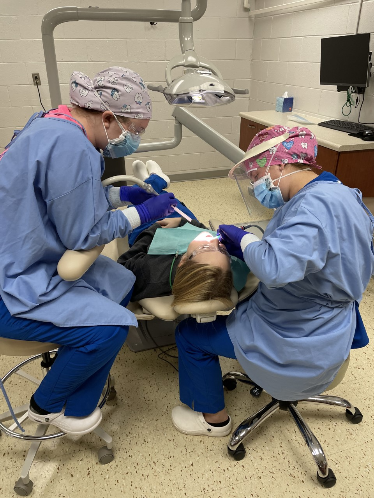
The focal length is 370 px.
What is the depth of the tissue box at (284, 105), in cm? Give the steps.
Edge pixels: (275, 104), (293, 104)
Real size ~ 17.8 cm
Size in the image = 293 - 275 = 18 px
Distance from the camera = focal length * real size / size in the image = 370 * 17.8 / 18 = 365.9 cm
